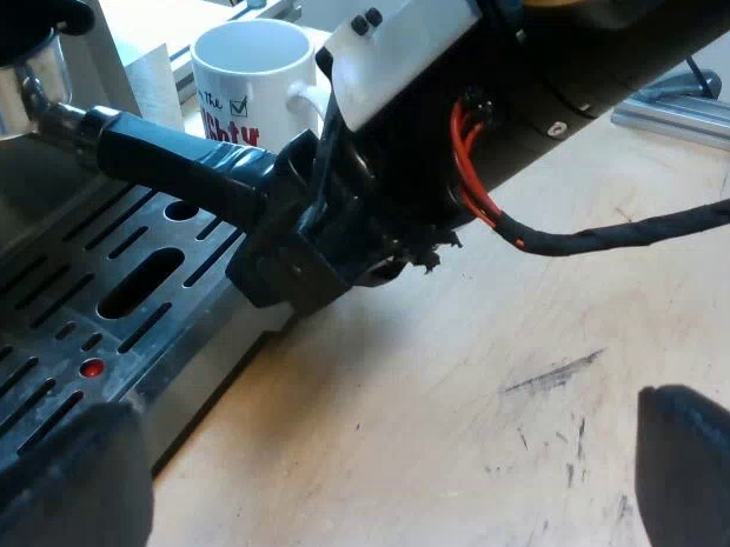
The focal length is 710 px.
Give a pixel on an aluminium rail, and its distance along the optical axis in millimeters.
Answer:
(682, 107), 572 millimeters

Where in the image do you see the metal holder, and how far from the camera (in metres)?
(17,89), 0.277 metres

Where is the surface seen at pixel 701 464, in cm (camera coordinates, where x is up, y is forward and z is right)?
(-2.6, 9.8, 4.6)

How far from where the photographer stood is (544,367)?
15.73 inches

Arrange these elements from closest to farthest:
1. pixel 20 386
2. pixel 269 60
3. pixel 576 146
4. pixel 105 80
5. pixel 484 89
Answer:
pixel 484 89 < pixel 20 386 < pixel 105 80 < pixel 269 60 < pixel 576 146

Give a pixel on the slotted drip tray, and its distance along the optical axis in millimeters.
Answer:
(58, 331), 341 millimeters

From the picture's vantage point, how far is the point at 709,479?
3.77 inches

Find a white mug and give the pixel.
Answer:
(252, 78)

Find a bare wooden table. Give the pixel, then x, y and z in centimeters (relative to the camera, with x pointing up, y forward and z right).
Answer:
(458, 401), at (-6.9, 38.2, 5.0)

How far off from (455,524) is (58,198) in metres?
0.274

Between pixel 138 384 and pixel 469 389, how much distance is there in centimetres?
17.3

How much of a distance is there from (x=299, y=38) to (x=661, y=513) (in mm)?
444

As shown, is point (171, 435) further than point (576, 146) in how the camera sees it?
No

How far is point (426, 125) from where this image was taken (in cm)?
23.0

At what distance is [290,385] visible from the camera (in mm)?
389

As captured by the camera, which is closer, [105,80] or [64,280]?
[64,280]

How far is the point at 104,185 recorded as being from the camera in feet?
1.394

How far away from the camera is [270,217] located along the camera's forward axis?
0.839 feet

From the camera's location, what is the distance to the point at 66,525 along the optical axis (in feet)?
0.301

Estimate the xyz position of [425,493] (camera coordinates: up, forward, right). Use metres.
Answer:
(-0.106, 0.342, 0.029)

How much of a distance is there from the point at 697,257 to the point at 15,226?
0.411 metres

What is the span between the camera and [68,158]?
1.313 feet
